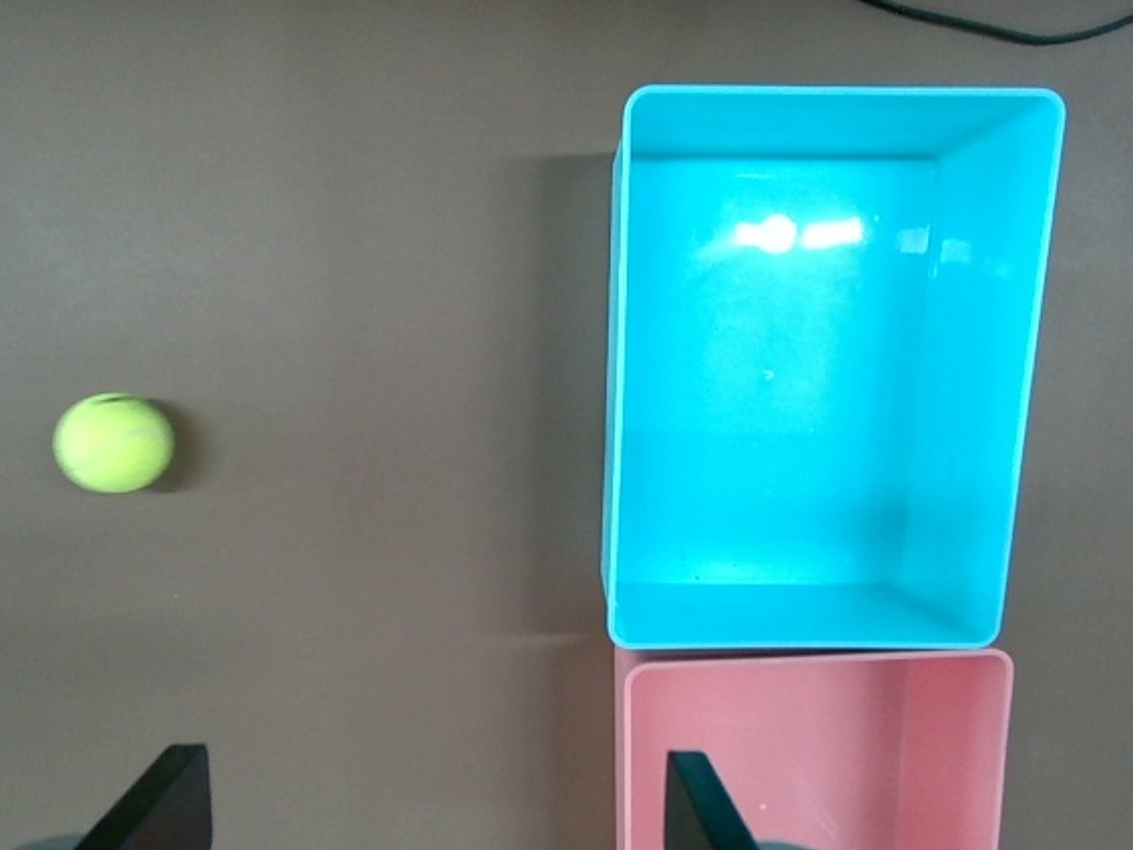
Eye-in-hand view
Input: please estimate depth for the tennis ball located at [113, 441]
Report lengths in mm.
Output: About 506 mm.
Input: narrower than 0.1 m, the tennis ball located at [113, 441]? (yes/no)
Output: yes
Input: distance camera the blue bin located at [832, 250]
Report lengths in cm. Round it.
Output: Its depth is about 53 cm.
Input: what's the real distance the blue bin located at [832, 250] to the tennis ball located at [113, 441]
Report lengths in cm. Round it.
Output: The distance is about 50 cm.
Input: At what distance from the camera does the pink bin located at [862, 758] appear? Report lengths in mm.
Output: Roughly 591 mm.
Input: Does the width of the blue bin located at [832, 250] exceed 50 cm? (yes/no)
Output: no
